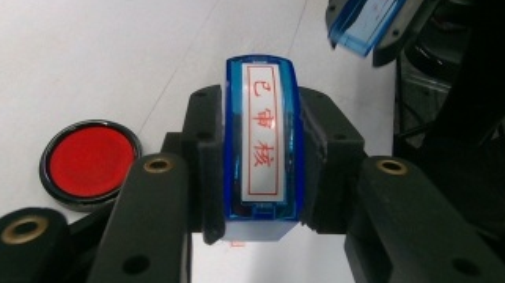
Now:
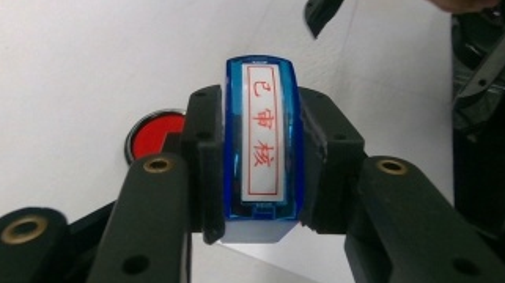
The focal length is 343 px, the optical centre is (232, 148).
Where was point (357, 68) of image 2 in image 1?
[302, 75]
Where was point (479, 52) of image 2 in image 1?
[428, 56]
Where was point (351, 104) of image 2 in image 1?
hidden
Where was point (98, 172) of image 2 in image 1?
[9, 191]
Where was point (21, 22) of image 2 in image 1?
out of view
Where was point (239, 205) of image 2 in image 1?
on the gripper
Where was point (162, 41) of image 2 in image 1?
[94, 41]
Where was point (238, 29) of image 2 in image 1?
[179, 29]
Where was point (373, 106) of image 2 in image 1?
hidden
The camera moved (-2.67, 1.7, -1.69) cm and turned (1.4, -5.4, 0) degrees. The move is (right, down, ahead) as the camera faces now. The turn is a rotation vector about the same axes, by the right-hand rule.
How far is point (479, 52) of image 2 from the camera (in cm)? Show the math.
Same point in image 1: (428, 56)
Lens distortion: small
Without the rotation = (428, 56) rotated by (-1.4, 5.4, 0) degrees = (472, 60)
Shift in y = 60 - 52 = 8 px, too small to triangulate
Depth by eye ≈ 70.3 cm
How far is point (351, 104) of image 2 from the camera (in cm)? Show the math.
Same point in image 1: hidden, so can't triangulate
Depth by eye ≈ 30.7 cm
